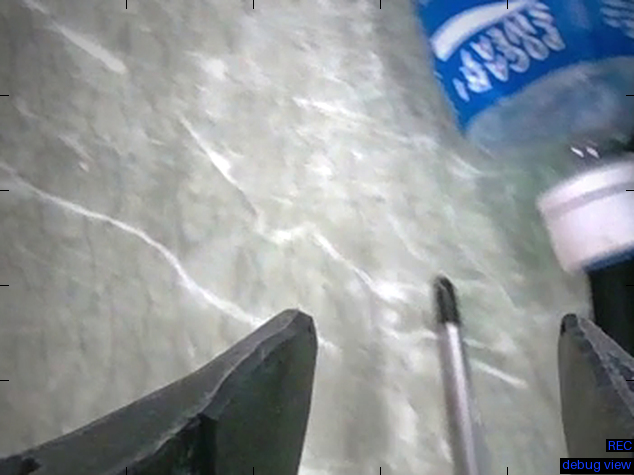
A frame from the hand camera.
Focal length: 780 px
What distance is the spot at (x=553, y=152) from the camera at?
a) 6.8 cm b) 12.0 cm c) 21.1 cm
c)
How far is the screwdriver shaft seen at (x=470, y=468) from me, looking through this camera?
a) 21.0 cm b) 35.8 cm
a)
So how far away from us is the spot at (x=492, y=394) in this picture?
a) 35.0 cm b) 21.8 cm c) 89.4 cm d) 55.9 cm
b)
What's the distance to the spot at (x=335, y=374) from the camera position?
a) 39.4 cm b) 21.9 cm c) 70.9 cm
b)
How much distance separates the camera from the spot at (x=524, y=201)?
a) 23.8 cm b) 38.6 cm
a)
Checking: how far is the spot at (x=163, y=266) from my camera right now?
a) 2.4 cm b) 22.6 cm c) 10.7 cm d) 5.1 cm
b)
